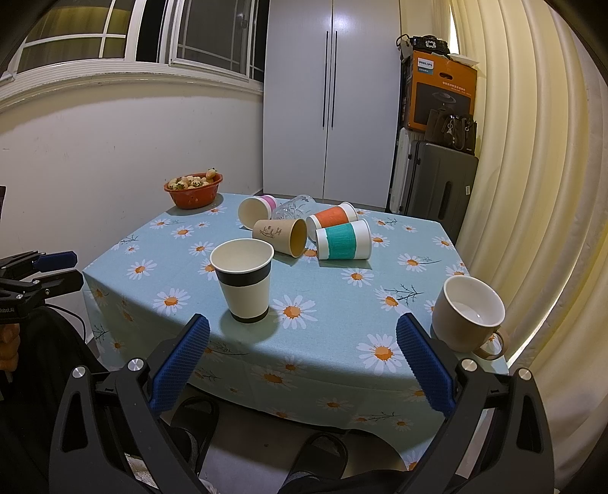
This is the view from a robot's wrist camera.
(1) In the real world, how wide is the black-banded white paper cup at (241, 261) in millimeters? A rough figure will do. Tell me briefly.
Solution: Just about 60 mm.
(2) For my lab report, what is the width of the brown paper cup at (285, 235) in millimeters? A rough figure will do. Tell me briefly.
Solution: Maybe 56 mm.
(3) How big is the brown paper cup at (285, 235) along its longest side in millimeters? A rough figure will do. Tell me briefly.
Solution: Somewhere around 99 mm.
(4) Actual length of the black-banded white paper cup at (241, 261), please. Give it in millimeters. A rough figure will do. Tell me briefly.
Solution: Around 105 mm long.
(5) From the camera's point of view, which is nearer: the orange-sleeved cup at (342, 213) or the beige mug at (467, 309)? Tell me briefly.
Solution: The beige mug, I think.
